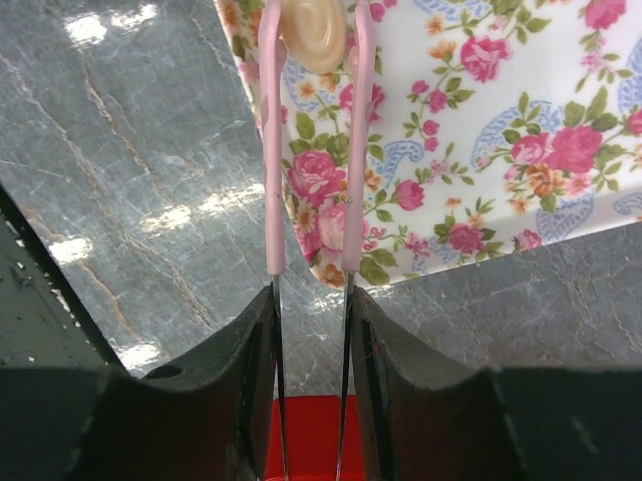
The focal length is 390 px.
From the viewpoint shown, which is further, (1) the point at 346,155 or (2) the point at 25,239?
(2) the point at 25,239

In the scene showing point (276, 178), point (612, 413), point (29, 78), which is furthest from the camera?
point (29, 78)

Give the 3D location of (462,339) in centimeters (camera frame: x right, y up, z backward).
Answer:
(8.7, -5.9, -23.6)

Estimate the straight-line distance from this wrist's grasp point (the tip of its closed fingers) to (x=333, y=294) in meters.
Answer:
0.072

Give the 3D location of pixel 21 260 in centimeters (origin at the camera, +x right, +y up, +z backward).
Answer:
(-15.7, -1.0, -20.5)

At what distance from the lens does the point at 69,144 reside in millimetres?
181

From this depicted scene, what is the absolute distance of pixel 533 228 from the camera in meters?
0.192

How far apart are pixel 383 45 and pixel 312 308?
0.138 meters

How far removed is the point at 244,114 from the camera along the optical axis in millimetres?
176

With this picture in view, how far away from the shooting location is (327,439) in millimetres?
227

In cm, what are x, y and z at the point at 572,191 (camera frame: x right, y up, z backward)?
(12.5, 2.5, -19.2)

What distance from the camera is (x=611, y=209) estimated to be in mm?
188

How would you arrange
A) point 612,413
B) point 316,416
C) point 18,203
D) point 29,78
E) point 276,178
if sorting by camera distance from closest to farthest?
1. point 612,413
2. point 276,178
3. point 29,78
4. point 18,203
5. point 316,416

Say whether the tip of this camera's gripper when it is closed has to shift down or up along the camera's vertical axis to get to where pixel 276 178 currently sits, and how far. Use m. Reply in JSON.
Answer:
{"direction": "up", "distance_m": 0.041}

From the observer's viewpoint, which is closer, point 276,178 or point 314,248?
point 276,178

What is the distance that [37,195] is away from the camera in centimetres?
19.1

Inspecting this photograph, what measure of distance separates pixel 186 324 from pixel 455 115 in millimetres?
181

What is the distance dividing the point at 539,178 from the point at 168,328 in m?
0.215

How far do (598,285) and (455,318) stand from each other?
8.2cm

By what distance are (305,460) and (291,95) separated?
19.1 cm

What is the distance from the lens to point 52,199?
19.2 cm

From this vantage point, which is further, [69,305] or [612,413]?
[69,305]

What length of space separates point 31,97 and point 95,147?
0.032 metres

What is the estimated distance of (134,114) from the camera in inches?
6.91

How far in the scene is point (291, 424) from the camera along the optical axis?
0.780 ft

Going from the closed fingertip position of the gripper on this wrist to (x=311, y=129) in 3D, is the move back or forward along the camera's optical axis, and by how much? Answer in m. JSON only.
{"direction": "forward", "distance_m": 0.027}

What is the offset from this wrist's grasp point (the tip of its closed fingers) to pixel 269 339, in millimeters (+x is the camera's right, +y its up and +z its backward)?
(-12, -6, 40)
